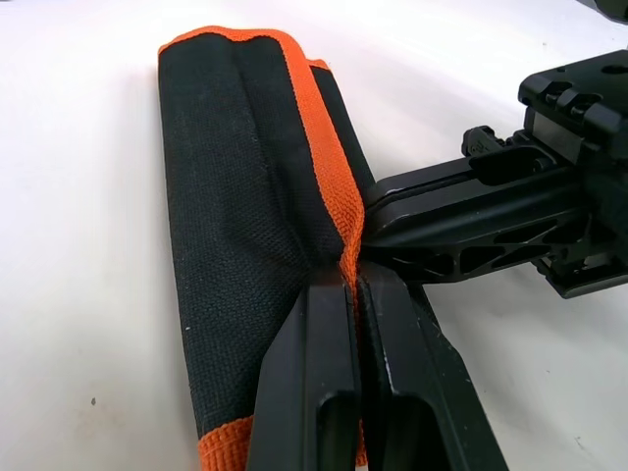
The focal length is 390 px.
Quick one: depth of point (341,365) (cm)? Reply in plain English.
The distance between the lens and point (341,365) is 6.0 centimetres.
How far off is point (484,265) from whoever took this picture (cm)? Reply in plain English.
Relative to the camera, point (484,265) sits at a depth of 10.4 centimetres.
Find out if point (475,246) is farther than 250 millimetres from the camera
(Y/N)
N
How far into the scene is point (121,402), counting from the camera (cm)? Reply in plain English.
Measured from the camera, point (121,402) is 9.7 centimetres away.
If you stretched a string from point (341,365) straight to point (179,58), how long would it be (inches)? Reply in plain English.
The real-world distance between point (341,365) and point (179,58) is approximately 5.9 inches.
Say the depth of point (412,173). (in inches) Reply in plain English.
The depth of point (412,173) is 4.3 inches.
